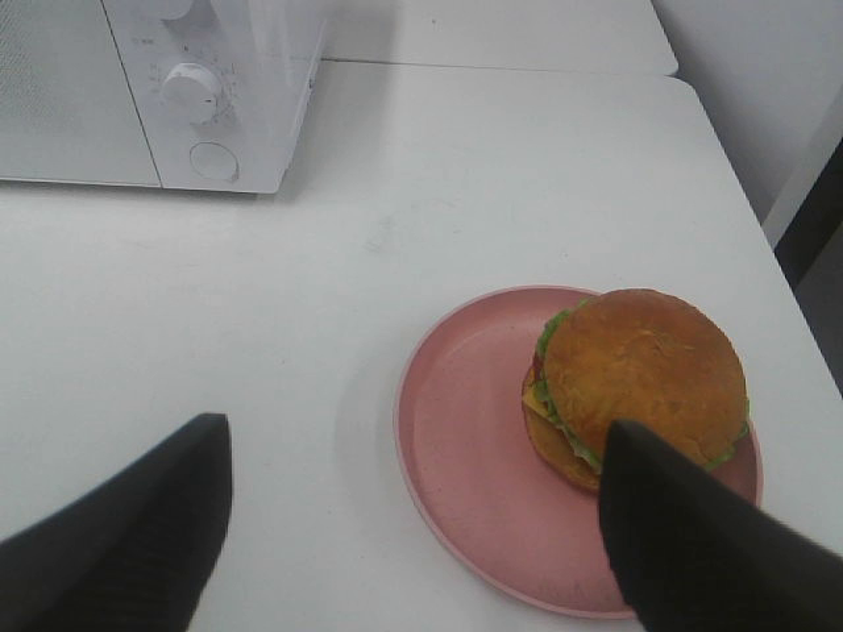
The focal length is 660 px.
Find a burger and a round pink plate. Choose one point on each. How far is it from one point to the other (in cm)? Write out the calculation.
Burger: at (646, 370), depth ≈ 31.4 cm
Round pink plate: at (462, 447), depth ≈ 38.8 cm
Offset across the image ≈ 9.8 cm
Depth offset = 38.8 - 31.4 = 7.4 cm
Total distance = sqrt(offset across the image^2 + depth offset^2) = sqrt(9.8^2 + 7.4^2) = 12.3 cm
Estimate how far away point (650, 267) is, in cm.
50.0
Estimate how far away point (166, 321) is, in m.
0.46
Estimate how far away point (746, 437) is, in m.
0.38
